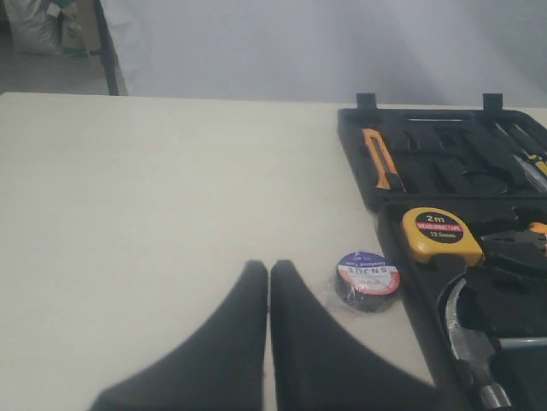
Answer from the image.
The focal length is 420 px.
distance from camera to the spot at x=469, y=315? Maybe 30.6 centimeters.
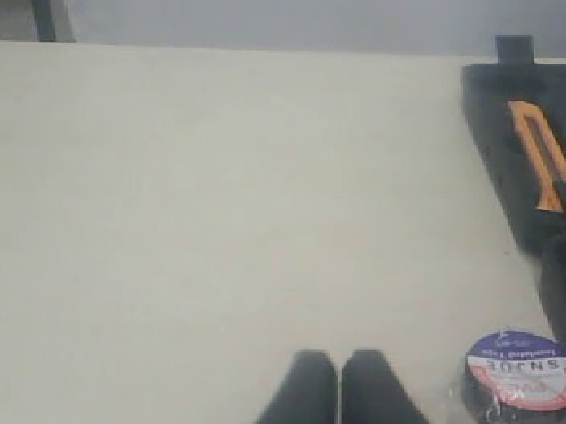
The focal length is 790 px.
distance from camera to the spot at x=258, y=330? Maybe 39.3 centimeters.
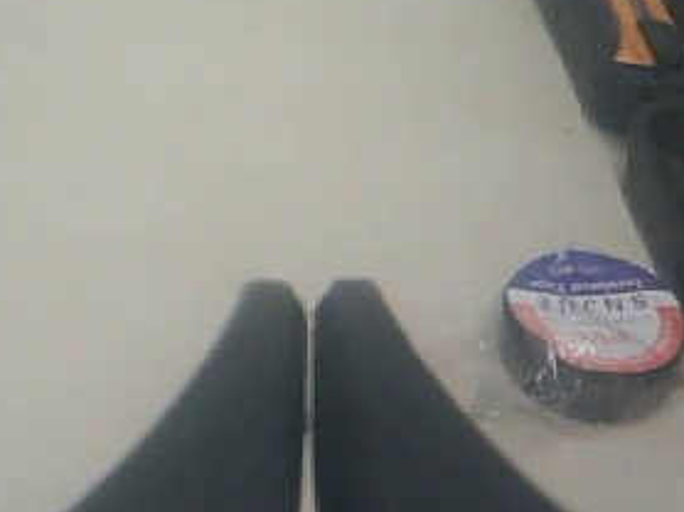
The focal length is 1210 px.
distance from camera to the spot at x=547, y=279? Maybe 35.4 centimeters.
